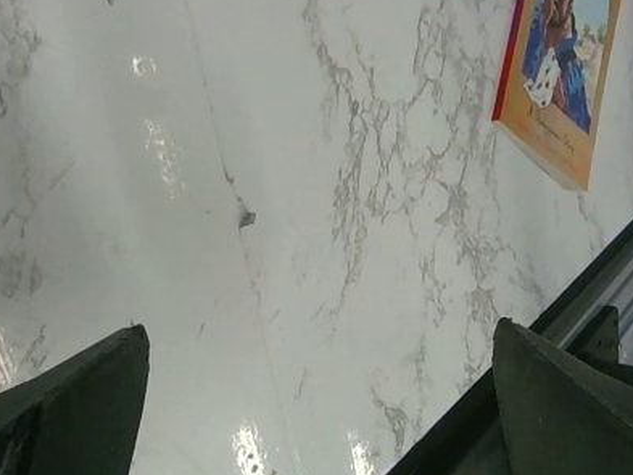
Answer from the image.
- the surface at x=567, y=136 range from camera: 42.5 centimetres
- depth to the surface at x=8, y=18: 16.8 centimetres
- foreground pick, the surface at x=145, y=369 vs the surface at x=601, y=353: The surface at x=145, y=369
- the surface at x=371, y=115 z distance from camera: 28.3 centimetres
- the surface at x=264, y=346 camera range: 24.6 centimetres
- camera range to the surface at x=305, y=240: 25.8 centimetres
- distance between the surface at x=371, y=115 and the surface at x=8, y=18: 15.6 centimetres
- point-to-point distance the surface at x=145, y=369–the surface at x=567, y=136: 36.1 centimetres
